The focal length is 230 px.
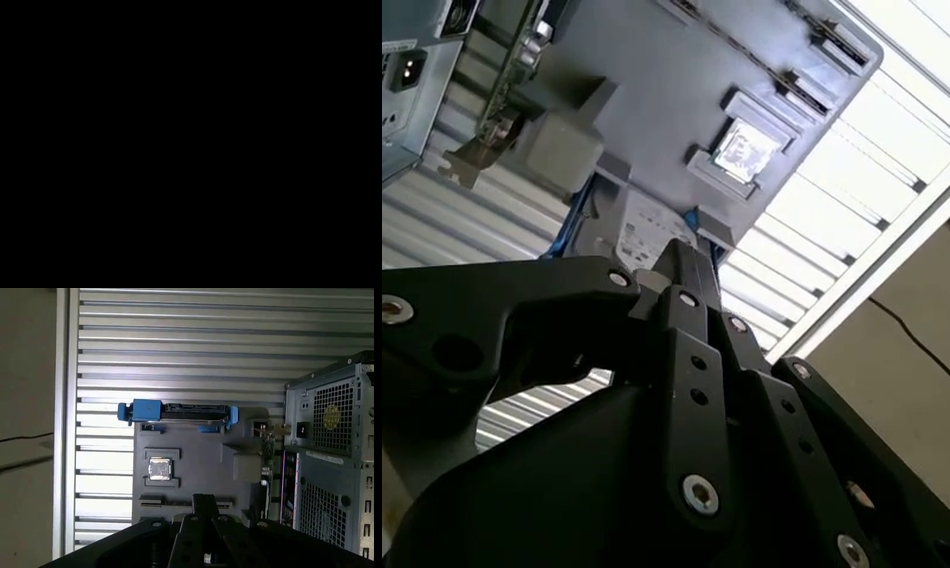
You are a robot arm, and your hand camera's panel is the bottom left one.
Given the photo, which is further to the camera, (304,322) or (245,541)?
(304,322)

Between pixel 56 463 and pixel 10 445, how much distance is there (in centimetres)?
105.9

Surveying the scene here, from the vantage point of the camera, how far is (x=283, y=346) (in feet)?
1.23

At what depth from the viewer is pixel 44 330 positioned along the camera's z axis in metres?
1.18

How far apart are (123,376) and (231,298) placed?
0.714ft

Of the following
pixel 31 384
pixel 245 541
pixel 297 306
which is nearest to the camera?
pixel 245 541

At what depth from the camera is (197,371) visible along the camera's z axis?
1.236ft

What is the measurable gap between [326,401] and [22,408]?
4.477 ft

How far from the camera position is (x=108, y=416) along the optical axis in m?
0.38

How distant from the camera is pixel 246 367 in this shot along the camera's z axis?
377mm

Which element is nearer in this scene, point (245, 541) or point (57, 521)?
point (245, 541)

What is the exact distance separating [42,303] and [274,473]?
139.2 cm

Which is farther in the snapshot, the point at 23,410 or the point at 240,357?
the point at 23,410

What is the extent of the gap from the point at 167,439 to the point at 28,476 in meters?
1.16

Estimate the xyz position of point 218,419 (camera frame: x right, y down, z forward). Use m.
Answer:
(0.030, -0.011, 0.224)

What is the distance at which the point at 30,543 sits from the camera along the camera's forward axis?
1.20 m

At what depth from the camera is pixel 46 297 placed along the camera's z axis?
3.851 feet

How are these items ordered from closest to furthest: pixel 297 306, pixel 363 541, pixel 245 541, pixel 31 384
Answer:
pixel 245 541, pixel 363 541, pixel 297 306, pixel 31 384

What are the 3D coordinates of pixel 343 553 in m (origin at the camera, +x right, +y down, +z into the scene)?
(0.057, 0.045, 0.084)

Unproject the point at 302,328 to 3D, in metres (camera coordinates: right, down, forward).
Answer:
(0.190, -0.167, 0.375)

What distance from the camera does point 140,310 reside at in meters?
0.38

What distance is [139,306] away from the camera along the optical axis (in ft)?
1.23

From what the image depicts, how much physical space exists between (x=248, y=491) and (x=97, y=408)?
28.0 centimetres
